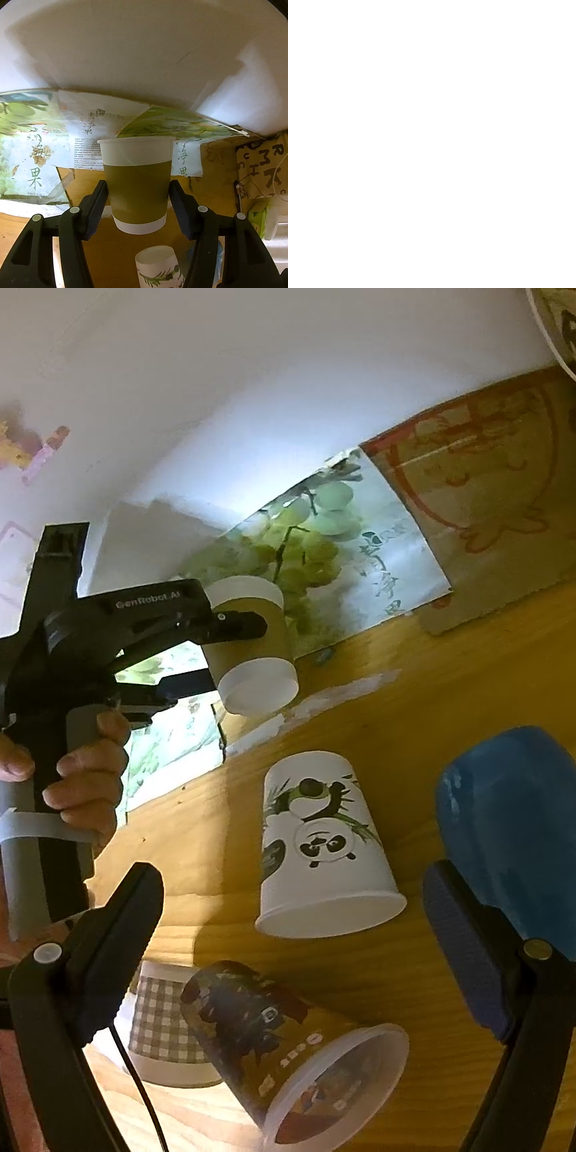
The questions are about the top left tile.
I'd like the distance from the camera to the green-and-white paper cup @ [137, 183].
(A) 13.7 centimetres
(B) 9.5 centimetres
(B)
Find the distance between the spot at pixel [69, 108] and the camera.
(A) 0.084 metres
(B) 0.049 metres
(A)
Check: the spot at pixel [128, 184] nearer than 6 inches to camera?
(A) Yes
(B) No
(A)
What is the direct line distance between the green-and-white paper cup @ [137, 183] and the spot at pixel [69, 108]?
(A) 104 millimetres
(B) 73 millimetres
(B)
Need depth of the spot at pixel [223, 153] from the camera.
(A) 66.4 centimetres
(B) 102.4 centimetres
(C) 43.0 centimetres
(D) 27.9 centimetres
(D)
